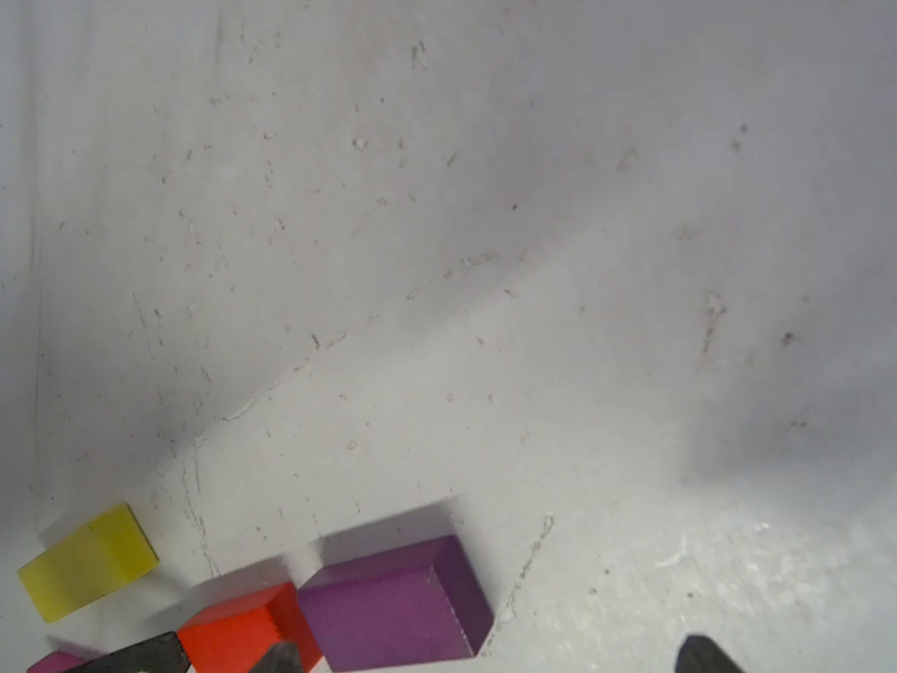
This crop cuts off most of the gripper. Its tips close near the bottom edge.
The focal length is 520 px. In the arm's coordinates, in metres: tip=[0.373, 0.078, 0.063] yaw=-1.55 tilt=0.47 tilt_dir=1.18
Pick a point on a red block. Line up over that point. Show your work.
Red block: pixel (229, 635)
Going straight down, the gripper lands at: (566, 531)
Error right in the image ≈ -0.119 m
Error up in the image ≈ -0.064 m
Image right, in the arm's axes = (cos(yaw), sin(yaw)) = (cos(-1.55), sin(-1.55)) = (0.021, -1.000)
Image up, in the arm's axes = (-sin(yaw), cos(yaw)) = (1.000, 0.021)
Move = error right × image right + error up × image up = -0.119 × (0.021, -1.000) + (-0.064) × (1.000, 0.021) = (-0.066, 0.118) m
Goal = tip + move = (0.373, 0.078) + (-0.066, 0.118) = (0.307, 0.196) m
Distance to move = √((-0.066)² + 0.118²) = 0.135 m
Lined up before moving (within 0.02 m)? 0.135 ≥ 0.02, so no
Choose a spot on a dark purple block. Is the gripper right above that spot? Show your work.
Dark purple block: pixel (394, 609)
Going straight down, the gripper lands at: (566, 531)
Error right in the image ≈ -0.046 m
Error up in the image ≈ -0.028 m
Image right, in the arm's axes = (cos(yaw), sin(yaw)) = (cos(-1.55), sin(-1.55)) = (0.021, -1.000)
Image up, in the arm's axes = (-sin(yaw), cos(yaw)) = (1.000, 0.021)
Move = error right × image right + error up × image up = -0.046 × (0.021, -1.000) + (-0.028) × (1.000, 0.021) = (-0.029, 0.045) m
Goal = tip + move = (0.373, 0.078) + (-0.029, 0.045) = (0.344, 0.123) m
Distance to move = √((-0.029)² + 0.045²) = 0.054 m
Lined up (within 0.02 m)? 0.054 ≥ 0.02, so no
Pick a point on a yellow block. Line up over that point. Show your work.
Yellow block: pixel (101, 558)
Going straight down, the gripper lands at: (566, 531)
Error right in the image ≈ -0.191 m
Error up in the image ≈ -0.054 m
Image right, in the arm's axes = (cos(yaw), sin(yaw)) = (cos(-1.55), sin(-1.55)) = (0.021, -1.000)
Image up, in the arm's axes = (-sin(yaw), cos(yaw)) = (1.000, 0.021)
Move = error right × image right + error up × image up = -0.191 × (0.021, -1.000) + (-0.054) × (1.000, 0.021) = (-0.058, 0.190) m
Goal = tip + move = (0.373, 0.078) + (-0.058, 0.190) = (0.315, 0.268) m
Distance to move = √((-0.058)² + 0.190²) = 0.199 m
Lined up before moving (within 0.02 m)? 0.199 ≥ 0.02, so no
